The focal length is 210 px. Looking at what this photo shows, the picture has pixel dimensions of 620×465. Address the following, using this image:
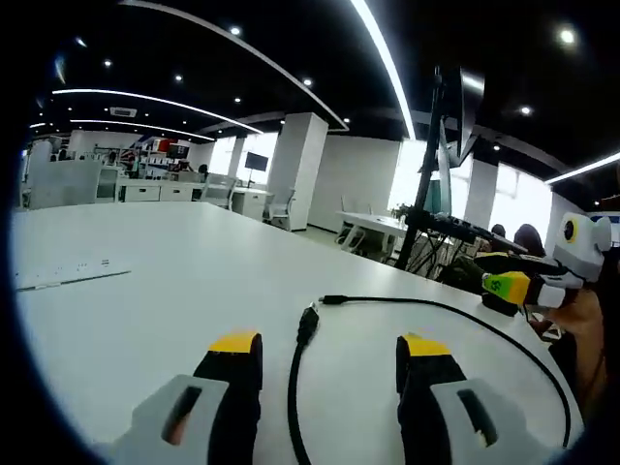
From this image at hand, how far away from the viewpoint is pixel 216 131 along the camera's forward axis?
5.225 m

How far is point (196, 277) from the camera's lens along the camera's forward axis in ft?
0.717

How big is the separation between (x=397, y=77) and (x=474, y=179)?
9.630 feet

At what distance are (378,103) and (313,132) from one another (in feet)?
4.902

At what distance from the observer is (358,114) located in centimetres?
379.8

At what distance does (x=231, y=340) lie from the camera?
0.084 m

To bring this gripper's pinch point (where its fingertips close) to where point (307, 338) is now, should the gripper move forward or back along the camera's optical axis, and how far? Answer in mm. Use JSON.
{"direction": "forward", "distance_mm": 36}

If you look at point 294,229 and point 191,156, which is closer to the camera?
point 294,229

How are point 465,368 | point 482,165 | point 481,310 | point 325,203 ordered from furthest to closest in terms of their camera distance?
1. point 325,203
2. point 482,165
3. point 481,310
4. point 465,368

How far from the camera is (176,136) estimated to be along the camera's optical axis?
488.3 cm

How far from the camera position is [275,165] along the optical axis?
13.746 ft

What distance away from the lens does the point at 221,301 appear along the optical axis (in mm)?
190

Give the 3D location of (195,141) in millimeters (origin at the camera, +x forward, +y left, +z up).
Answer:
(5573, 4671, 3426)

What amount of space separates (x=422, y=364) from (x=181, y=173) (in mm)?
3745

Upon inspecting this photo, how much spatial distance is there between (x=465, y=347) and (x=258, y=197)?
2.927m

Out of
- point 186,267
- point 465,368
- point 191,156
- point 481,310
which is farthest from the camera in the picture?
point 191,156

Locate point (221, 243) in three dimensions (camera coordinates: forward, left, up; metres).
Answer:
(0.365, 0.207, -0.011)

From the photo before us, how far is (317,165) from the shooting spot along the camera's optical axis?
437.4 cm

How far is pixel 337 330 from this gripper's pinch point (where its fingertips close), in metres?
0.082

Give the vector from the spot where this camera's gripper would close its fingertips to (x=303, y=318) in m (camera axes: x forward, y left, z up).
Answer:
(0.053, 0.018, -0.023)

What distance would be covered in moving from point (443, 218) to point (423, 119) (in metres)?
3.759

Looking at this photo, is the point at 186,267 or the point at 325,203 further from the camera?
the point at 325,203

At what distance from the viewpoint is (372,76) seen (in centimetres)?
235.2

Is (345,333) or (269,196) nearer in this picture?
(345,333)

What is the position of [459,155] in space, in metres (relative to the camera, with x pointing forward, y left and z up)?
(0.709, -0.588, 0.365)

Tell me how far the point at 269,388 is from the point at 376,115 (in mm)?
4557

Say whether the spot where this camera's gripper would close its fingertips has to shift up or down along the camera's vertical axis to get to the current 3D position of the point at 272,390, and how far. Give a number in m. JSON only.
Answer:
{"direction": "down", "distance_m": 0.051}
